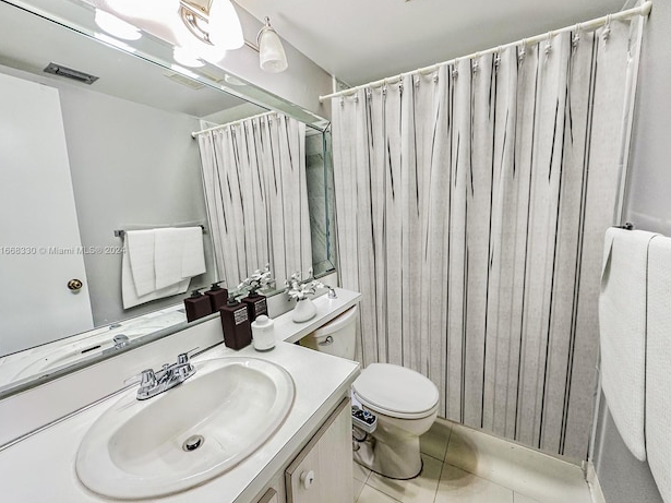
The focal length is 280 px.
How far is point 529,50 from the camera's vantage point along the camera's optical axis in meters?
1.28

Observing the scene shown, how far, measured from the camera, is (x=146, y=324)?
2.99ft

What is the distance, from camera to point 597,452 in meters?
1.31

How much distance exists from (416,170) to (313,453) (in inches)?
54.8

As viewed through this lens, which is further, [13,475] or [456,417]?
[456,417]

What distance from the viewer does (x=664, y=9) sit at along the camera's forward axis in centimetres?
93

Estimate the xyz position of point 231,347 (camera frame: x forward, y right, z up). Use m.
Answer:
(1.05, -0.39, -0.36)

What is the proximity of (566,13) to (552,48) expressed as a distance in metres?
0.22

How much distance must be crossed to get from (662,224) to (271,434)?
1.28 metres

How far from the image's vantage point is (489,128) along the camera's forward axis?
137 centimetres

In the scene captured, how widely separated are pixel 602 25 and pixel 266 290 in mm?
1850

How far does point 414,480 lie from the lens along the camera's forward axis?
4.64ft

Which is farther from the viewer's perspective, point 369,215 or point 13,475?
point 369,215

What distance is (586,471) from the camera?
1.39 m

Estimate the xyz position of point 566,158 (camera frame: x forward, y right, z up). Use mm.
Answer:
(1255, 1040, 418)

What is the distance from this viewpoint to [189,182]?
102cm

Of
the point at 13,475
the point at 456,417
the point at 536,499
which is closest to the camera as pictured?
the point at 13,475

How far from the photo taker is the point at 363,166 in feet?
5.54

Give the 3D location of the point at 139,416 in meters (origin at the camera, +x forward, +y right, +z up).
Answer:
(0.73, -0.51, -0.43)

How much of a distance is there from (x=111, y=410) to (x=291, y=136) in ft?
4.60

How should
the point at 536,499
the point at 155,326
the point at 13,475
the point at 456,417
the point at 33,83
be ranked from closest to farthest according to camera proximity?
1. the point at 13,475
2. the point at 33,83
3. the point at 155,326
4. the point at 536,499
5. the point at 456,417

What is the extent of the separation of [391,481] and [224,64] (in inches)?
82.0

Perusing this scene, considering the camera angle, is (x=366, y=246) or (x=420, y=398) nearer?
(x=420, y=398)
